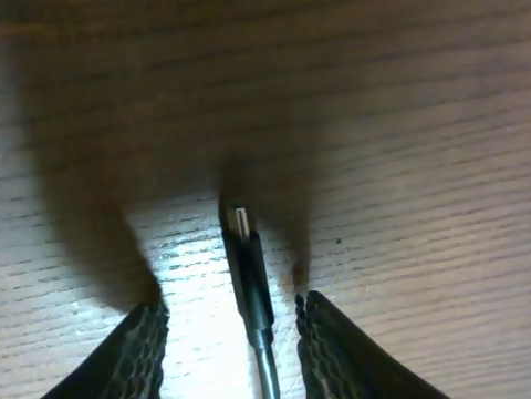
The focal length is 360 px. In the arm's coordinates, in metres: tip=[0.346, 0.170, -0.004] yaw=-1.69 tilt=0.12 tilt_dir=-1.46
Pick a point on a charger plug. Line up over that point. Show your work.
Charger plug: pixel (247, 266)
Going straight down, the gripper lands at: (216, 313)
Offset right in the picture ≈ 0.006 m
Offset up in the picture ≈ 0.021 m
Picture right, in the arm's axes = (cos(yaw), sin(yaw)) = (cos(-1.69), sin(-1.69)) = (-0.119, -0.993)
Picture up, in the arm's axes = (-sin(yaw), cos(yaw)) = (0.993, -0.119)
Move = offset right × picture right + offset up × picture up = 0.006 × (-0.119, -0.993) + 0.021 × (0.993, -0.119) = (0.020, -0.008) m
New position = tip + move = (0.346, 0.170) + (0.020, -0.008) = (0.366, 0.162) m
Length of the move = √(0.020² + (-0.008)²) = 0.022 m
Lined up already (within 0.02 m)? 0.022 ≥ 0.02, so no
